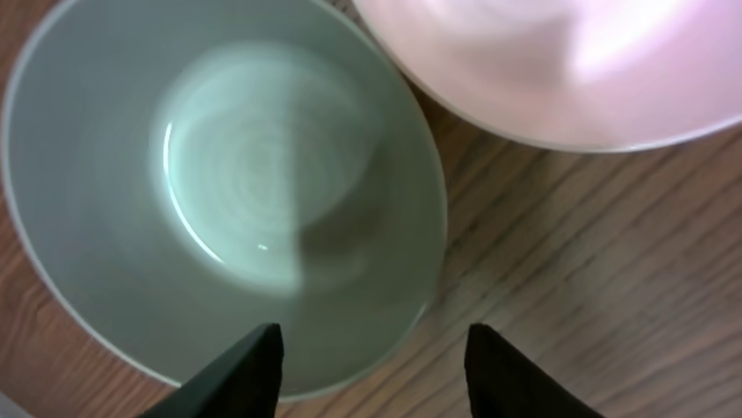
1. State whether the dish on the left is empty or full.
Empty
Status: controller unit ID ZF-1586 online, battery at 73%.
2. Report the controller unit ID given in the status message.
The controller unit ID is ZF-1586.
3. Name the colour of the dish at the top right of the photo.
Pale pink
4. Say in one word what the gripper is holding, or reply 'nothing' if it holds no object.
Nothing
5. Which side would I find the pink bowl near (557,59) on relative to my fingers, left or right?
right
